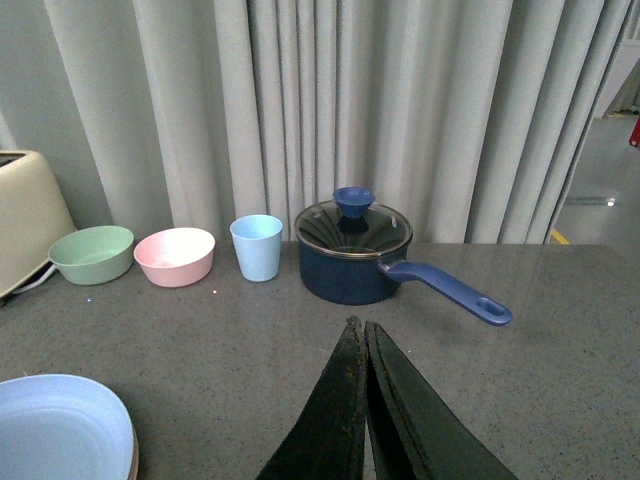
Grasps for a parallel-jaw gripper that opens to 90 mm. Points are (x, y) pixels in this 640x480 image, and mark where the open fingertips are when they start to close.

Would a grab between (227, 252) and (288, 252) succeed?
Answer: Yes

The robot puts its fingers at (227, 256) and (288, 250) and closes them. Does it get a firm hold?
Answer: Yes

